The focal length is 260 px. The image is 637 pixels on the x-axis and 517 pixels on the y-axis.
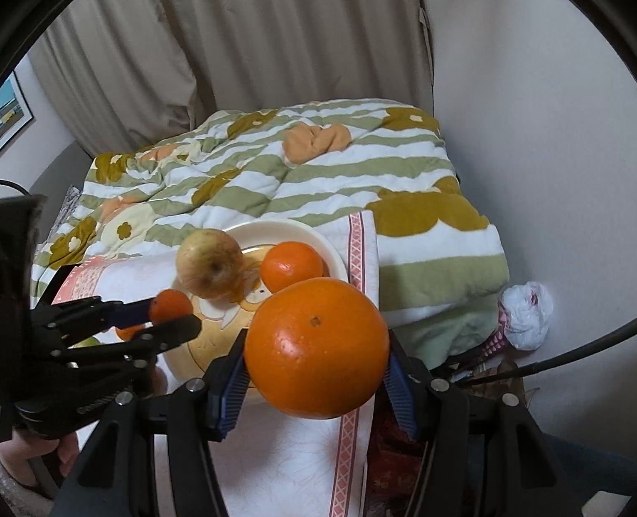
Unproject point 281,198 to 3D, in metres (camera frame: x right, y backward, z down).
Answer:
(-0.098, -0.664, -0.162)

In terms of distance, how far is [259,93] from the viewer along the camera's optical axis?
112.3 centimetres

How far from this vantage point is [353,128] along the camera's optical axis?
0.762 m

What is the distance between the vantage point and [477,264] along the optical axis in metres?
0.346

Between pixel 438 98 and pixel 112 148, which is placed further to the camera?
pixel 112 148

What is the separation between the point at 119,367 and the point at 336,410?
0.348 ft

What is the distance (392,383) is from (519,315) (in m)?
0.548

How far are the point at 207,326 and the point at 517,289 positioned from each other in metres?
0.623

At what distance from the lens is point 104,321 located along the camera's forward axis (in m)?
0.135

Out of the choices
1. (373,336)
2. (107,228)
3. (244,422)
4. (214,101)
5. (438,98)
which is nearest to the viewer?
(373,336)

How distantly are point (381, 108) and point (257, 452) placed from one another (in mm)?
1059

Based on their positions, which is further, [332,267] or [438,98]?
[438,98]

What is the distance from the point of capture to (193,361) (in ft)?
0.721

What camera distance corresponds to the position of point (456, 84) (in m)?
0.676

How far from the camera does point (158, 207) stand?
0.722m

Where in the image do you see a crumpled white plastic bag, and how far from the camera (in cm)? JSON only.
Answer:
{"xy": [527, 314], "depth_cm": 41.8}

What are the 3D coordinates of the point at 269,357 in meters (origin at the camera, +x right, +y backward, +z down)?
(-0.017, -0.083, 0.034)

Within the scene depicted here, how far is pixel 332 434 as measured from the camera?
0.171m
